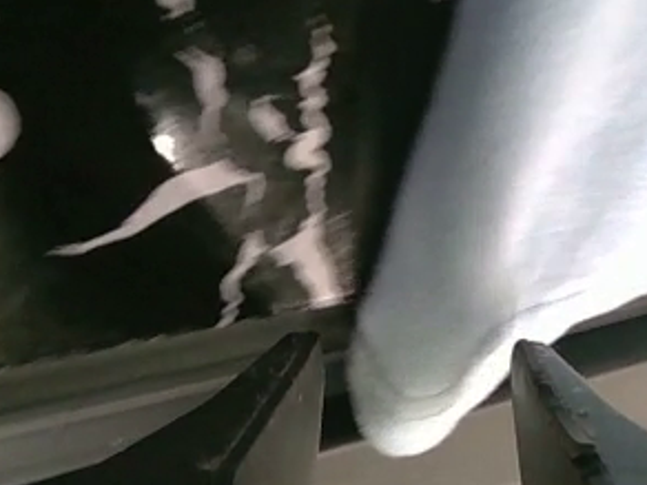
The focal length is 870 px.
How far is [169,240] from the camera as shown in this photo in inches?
4.26

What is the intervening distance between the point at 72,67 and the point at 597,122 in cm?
6.7

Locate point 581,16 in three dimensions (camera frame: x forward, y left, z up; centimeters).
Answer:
(9.5, -2.9, 2.5)

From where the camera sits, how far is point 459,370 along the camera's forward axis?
0.465ft

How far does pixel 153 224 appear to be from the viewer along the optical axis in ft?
0.35

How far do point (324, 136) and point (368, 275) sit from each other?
0.101ft

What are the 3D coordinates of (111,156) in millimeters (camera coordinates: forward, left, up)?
(96, 22, 9)

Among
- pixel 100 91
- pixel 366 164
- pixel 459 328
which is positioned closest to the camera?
pixel 100 91

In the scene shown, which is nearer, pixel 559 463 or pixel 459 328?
pixel 559 463

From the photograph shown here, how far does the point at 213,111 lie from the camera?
0.10 metres

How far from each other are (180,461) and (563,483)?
0.139 ft

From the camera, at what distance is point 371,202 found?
0.382 feet

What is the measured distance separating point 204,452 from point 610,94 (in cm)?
6.7

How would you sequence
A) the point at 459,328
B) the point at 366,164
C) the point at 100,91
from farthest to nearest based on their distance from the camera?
the point at 459,328 > the point at 366,164 > the point at 100,91

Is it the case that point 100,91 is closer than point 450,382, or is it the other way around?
point 100,91

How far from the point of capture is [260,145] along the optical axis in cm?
10.2

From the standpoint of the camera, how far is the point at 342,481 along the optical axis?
6.76 inches

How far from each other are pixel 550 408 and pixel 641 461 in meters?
0.02

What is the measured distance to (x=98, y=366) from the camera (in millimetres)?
122

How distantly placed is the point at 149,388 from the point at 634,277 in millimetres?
85

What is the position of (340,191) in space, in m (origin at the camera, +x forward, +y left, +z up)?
(0.113, -0.002, 0.007)

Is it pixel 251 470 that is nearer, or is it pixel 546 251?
pixel 251 470

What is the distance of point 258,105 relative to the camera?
9.8cm
